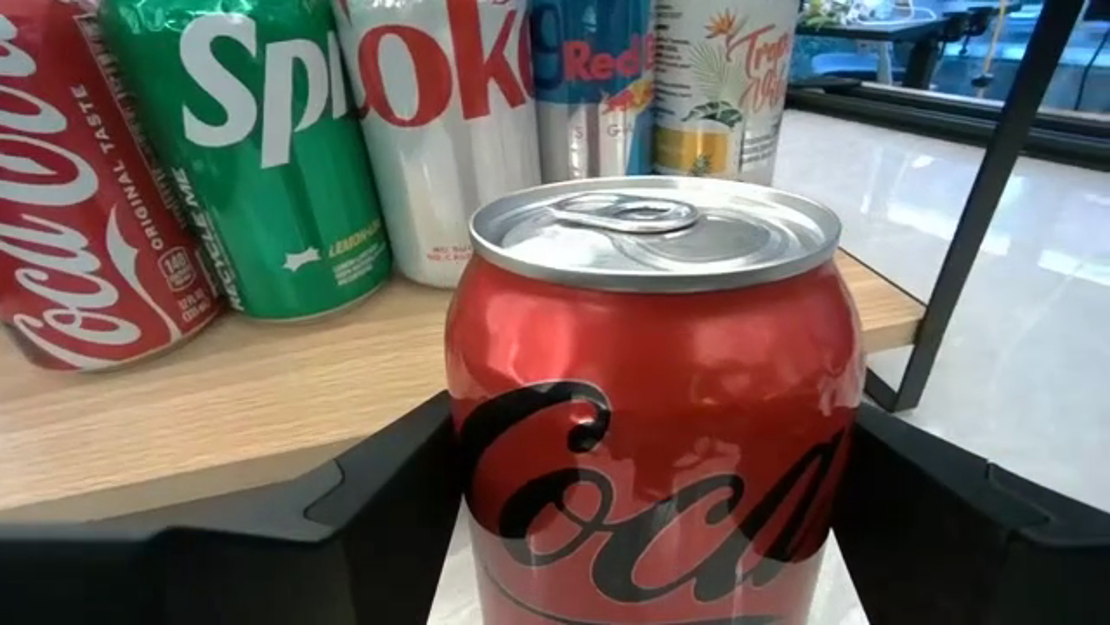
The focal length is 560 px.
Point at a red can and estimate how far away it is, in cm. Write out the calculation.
Location: (106, 285)
Edges: (110, 56), (110, 367)
Apparent span = 367 − 56 = 311 px
Actual span ≈ 9.9 cm
Distance from the camera = focal length × actual span / apparent span = 560 × 9.9 / 311 = 17.8 cm
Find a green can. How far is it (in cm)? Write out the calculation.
Location: (233, 63)
Edges: (170, 168), (355, 122)
Apparent span = √((355 − 170)² + (168 − 122)²) = 191 px
Actual span ≈ 5.9 cm
Distance from the camera = focal length × actual span / apparent span = 560 × 5.9 / 191 = 17.3 cm
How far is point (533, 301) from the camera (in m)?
0.07
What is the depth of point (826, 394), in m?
0.07
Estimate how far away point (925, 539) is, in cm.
7.0
